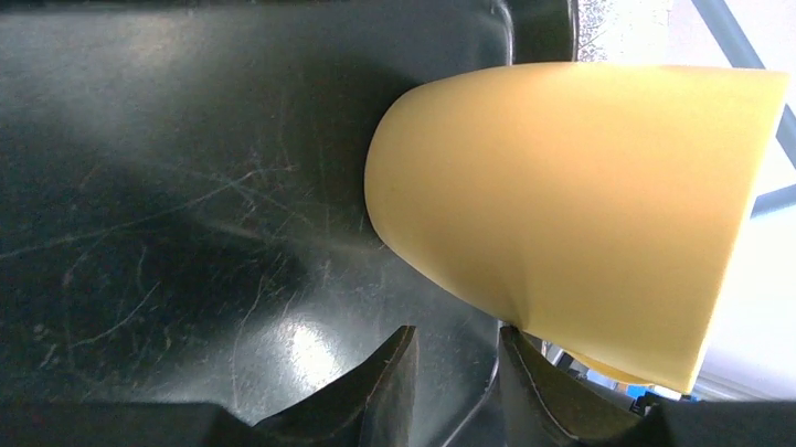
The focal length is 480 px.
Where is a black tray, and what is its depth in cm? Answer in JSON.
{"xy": [202, 284], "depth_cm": 11.0}
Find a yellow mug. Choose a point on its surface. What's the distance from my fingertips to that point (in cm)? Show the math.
Where the fingertips would meet: at (460, 329), depth ≈ 14.9 cm
Yellow mug: at (560, 176), depth ≈ 10.7 cm
Forward = object depth − fingertip depth = 10.7 − 14.9 = -4.2 cm
Right of the fingertips ≈ 2.3 cm
Down from the fingertips ≈ -4.0 cm
Straight-line distance = √(forward² + right² + down²) = √((-4.2)² + 2.3² + (-4.0)²) = 6.2 cm
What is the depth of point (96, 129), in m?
0.085
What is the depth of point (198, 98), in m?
0.098
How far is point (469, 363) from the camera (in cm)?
25.3
